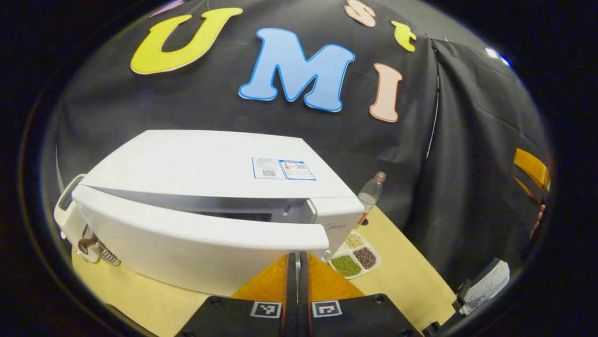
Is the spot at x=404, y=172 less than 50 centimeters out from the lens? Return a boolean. false
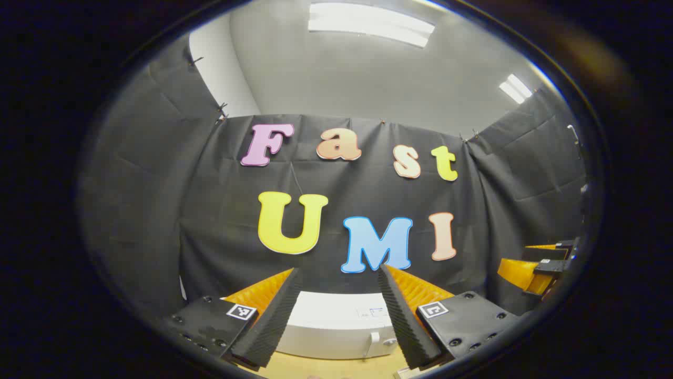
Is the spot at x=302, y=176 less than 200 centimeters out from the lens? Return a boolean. true
